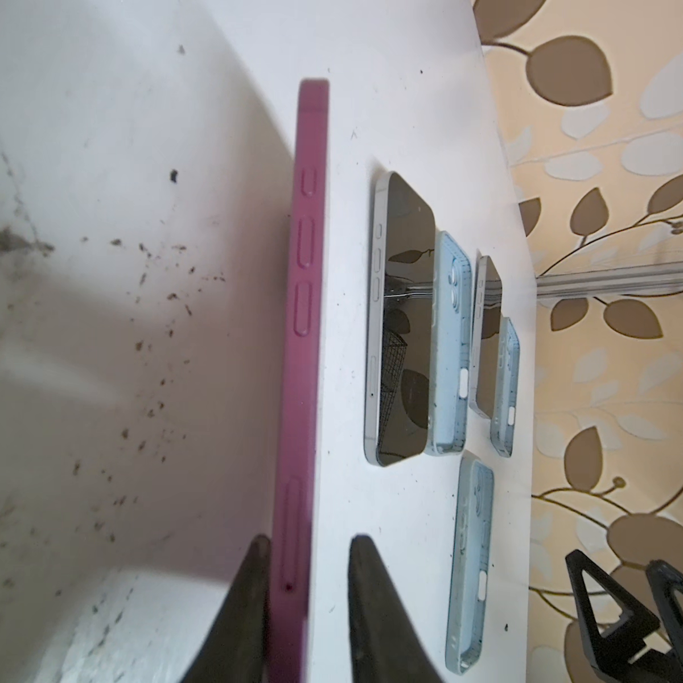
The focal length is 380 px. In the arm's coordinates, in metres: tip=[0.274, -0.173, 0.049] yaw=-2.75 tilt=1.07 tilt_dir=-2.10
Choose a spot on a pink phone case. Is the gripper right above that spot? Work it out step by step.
Pink phone case: pixel (291, 542)
Going straight down, the gripper lands at: (212, 531)
Error right in the picture ≈ -0.021 m (as if seen from straight overhead; perspective puts the point's pixel right of the landing spot)
Error up in the picture ≈ 0.012 m (as if seen from straight overhead; perspective puts the point's pixel below the landing spot)
Picture right, in the arm's axes = (cos(yaw), sin(yaw)) = (cos(-2.75), sin(-2.75)) = (-0.924, -0.382)
Picture up, in the arm's axes = (-sin(yaw), cos(yaw)) = (0.382, -0.924)
Move = error right * picture right + error up * picture up = -0.021 * (-0.924, -0.382) + 0.012 * (0.382, -0.924) = (0.024, -0.003) m
Target = tip + move = (0.274, -0.173) + (0.024, -0.003) = (0.298, -0.176) m
Length of the move = sqrt(0.024^2 + (-0.003)^2) = 0.024 m
Lined up (within 0.02 m)? 0.024 >= 0.02, so no
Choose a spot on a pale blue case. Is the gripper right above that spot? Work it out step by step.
Pale blue case: pixel (454, 286)
Going straight down, the gripper lands at: (212, 531)
Error right in the picture ≈ 0.244 m
Error up in the picture ≈ 0.116 m
Picture right, in the arm's axes = (cos(yaw), sin(yaw)) = (cos(-2.75), sin(-2.75)) = (-0.924, -0.382)
Picture up, in the arm's axes = (-sin(yaw), cos(yaw)) = (0.382, -0.924)
Move = error right * picture right + error up * picture up = 0.244 * (-0.924, -0.382) + 0.116 * (0.382, -0.924) = (-0.181, -0.200) m
Target = tip + move = (0.274, -0.173) + (-0.181, -0.200) = (0.093, -0.373) m
Length of the move = sqrt((-0.181)^2 + (-0.200)^2) = 0.270 m
Lined up (within 0.02 m)? 0.270 >= 0.02, so no
